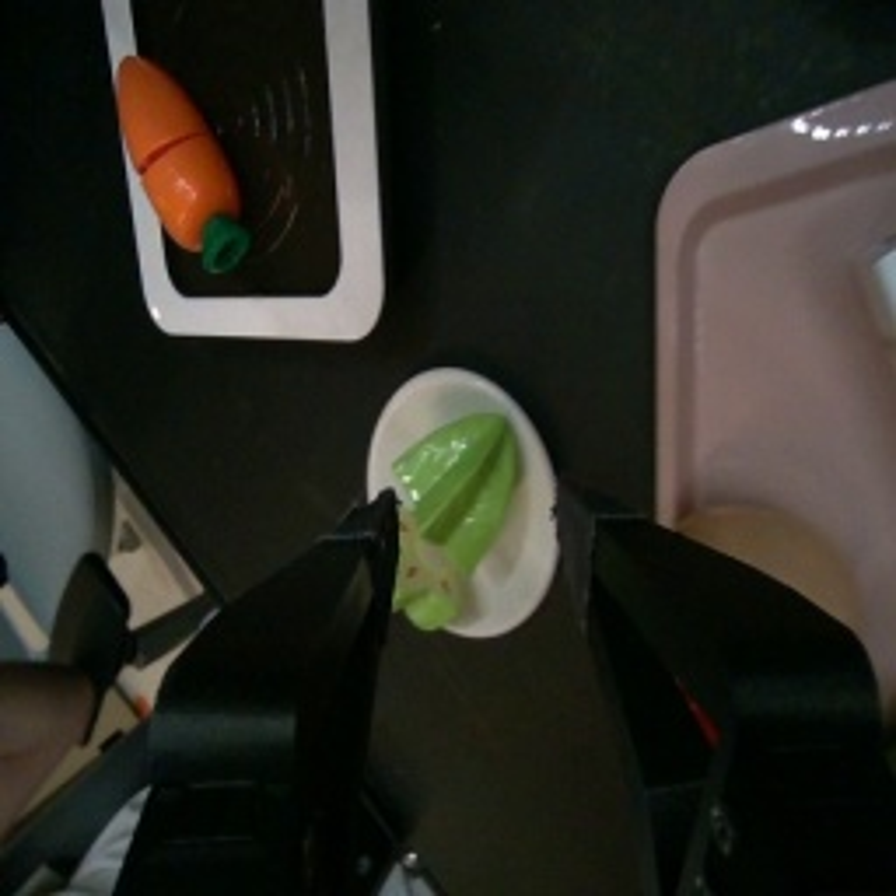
- teleop here, will the carrot located at (169, 138) fit between the pads at 0.8 in open?
= no
